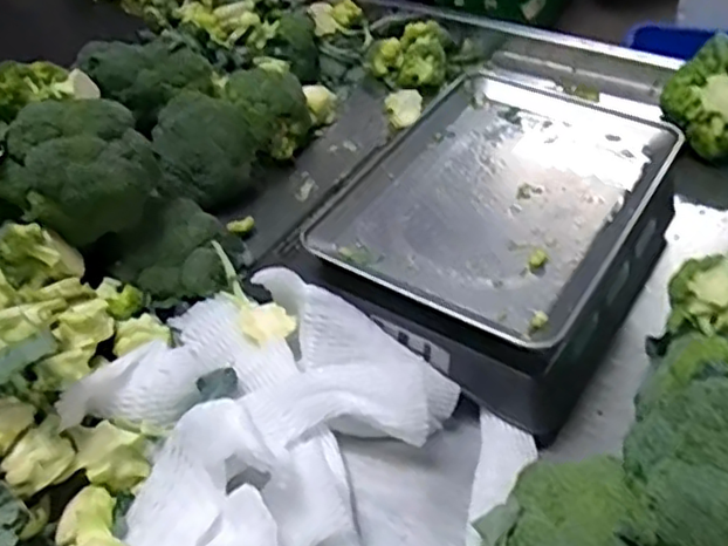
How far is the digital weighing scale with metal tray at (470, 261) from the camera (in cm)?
74.3
